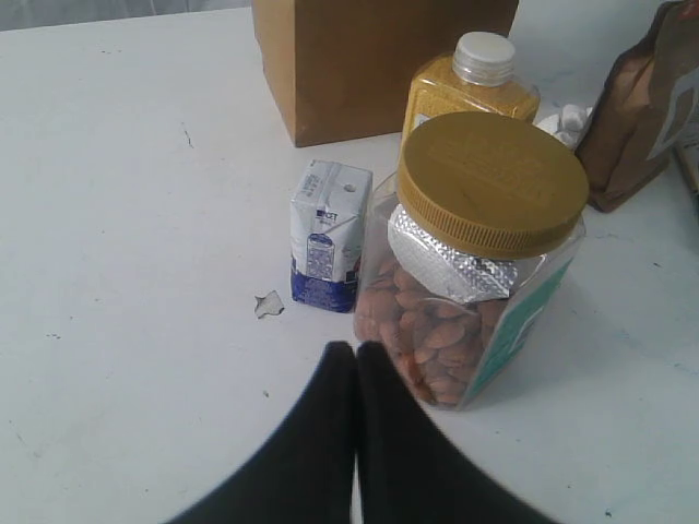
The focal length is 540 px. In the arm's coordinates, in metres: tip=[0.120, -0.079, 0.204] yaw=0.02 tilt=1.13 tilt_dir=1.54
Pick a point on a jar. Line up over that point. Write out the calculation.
Jar: pixel (480, 250)
Going straight down, the gripper lands: below the picture
Offset right in the picture ≈ 0.065 m
Offset up in the picture ≈ 0.106 m
Picture right, in the arm's axes = (cos(yaw), sin(yaw)) = (cos(0.02), sin(0.02)) = (1.000, 0.020)
Picture up, in the arm's axes = (-sin(yaw), cos(yaw)) = (-0.020, 1.000)
Move = offset right * picture right + offset up * picture up = 0.065 * (1.000, 0.020) + 0.106 * (-0.020, 1.000) = (0.063, 0.107) m
New position = tip + move = (0.120, -0.079) + (0.063, 0.107) = (0.183, 0.028) m
Length of the move = sqrt(0.063^2 + 0.107^2) = 0.124 m
Lined up before the move (within 0.02 m)? 0.124 >= 0.02, so no
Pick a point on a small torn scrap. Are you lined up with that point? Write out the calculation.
Small torn scrap: pixel (267, 302)
Going straight down, the gripper lands: below the picture
Offset right in the picture ≈ -0.041 m
Offset up in the picture ≈ 0.175 m
Picture right, in the arm's axes = (cos(yaw), sin(yaw)) = (cos(0.02), sin(0.02)) = (1.000, 0.020)
Picture up, in the arm's axes = (-sin(yaw), cos(yaw)) = (-0.020, 1.000)
Move = offset right * picture right + offset up * picture up = -0.041 * (1.000, 0.020) + 0.175 * (-0.020, 1.000) = (-0.044, 0.174) m
New position = tip + move = (0.120, -0.079) + (-0.044, 0.174) = (0.076, 0.095) m
Length of the move = sqrt((-0.044)^2 + 0.174^2) = 0.179 m
Lined up (within 0.02 m)? 0.179 >= 0.02, so no
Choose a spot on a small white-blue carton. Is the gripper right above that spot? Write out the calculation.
Small white-blue carton: pixel (329, 234)
Going straight down, the gripper lands: below the picture
Offset right in the picture ≈ -0.001 m
Offset up in the picture ≈ 0.169 m
Picture right, in the arm's axes = (cos(yaw), sin(yaw)) = (cos(0.02), sin(0.02)) = (1.000, 0.020)
Picture up, in the arm's axes = (-sin(yaw), cos(yaw)) = (-0.020, 1.000)
Move = offset right * picture right + offset up * picture up = -0.001 * (1.000, 0.020) + 0.169 * (-0.020, 1.000) = (-0.004, 0.169) m
New position = tip + move = (0.120, -0.079) + (-0.004, 0.169) = (0.116, 0.090) m
Length of the move = sqrt((-0.004)^2 + 0.169^2) = 0.169 m
Lined up (within 0.02 m)? 0.169 >= 0.02, so no
